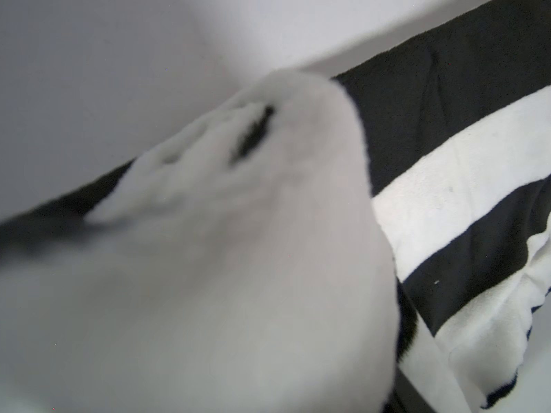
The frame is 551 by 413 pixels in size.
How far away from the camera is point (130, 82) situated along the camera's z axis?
8.5 centimetres

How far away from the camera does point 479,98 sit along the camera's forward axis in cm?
12.5

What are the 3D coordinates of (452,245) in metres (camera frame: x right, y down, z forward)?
(0.115, 0.024, 0.144)

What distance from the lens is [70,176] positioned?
0.08m

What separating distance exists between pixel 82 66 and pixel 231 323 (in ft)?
0.30

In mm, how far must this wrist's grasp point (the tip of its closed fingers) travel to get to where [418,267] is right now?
89

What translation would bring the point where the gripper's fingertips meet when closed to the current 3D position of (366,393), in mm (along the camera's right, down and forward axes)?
(15, -8, -43)

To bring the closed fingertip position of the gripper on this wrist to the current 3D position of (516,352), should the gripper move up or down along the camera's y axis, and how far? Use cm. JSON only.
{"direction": "down", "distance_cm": 5.0}

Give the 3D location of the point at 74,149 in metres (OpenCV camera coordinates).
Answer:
(-0.067, -0.018, 0.081)

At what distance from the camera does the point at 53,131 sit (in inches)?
3.11

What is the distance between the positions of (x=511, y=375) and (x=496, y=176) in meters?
0.14

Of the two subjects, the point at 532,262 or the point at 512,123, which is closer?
the point at 512,123

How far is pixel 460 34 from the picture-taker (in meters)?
0.12

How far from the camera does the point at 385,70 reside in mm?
109

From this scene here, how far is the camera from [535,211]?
6.91 inches

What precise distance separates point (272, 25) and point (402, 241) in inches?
4.77

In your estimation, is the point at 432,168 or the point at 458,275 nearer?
the point at 432,168

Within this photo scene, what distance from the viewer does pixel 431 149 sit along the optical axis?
0.12 meters

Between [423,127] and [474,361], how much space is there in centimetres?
16.7

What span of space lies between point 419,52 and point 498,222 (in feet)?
0.43

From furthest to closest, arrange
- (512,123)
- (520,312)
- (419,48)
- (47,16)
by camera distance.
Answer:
(520,312) > (512,123) > (419,48) > (47,16)

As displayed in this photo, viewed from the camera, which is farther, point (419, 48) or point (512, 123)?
point (512, 123)

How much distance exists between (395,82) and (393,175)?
4.2 cm

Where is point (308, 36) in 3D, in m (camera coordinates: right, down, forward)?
(0.016, -0.075, 0.108)

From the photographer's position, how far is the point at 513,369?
15.8 cm

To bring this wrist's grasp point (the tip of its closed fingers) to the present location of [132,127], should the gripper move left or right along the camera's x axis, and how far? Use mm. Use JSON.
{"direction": "left", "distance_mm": 58}

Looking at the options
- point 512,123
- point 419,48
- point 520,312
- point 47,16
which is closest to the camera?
point 47,16
